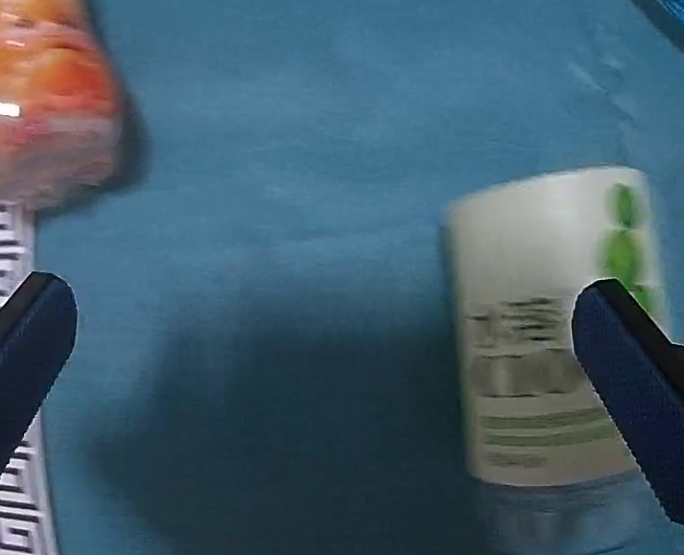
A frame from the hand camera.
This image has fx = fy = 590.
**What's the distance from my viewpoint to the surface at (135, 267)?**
The surface at (135, 267) sits about 7.9in away.

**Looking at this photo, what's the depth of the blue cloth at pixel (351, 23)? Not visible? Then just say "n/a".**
Close to 8.4in.

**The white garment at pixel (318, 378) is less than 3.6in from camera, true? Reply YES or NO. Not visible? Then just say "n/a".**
n/a

